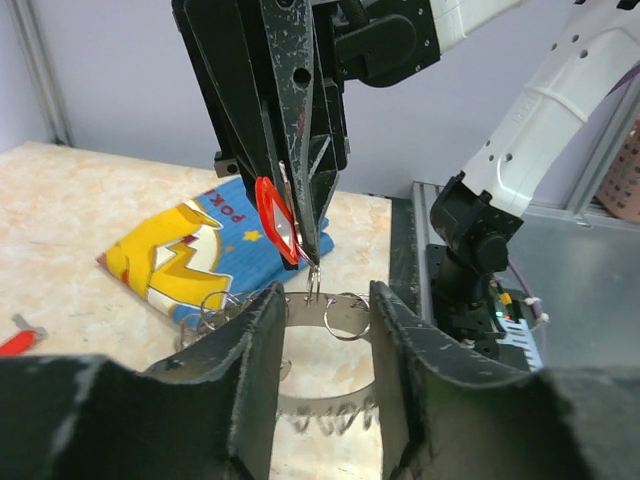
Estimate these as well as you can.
Between pixel (95, 99) and pixel (432, 35), the one closer to the camera is pixel (432, 35).
Depth comparison of pixel (614, 39) and pixel (369, 202): the farther is pixel (369, 202).
Out of pixel (39, 48) and pixel (206, 52), closest to the camera is pixel (206, 52).
The segment joining pixel (39, 48) and pixel (318, 177) has a length of 0.79m.
The range from the camera to pixel (318, 177) is 0.19m.
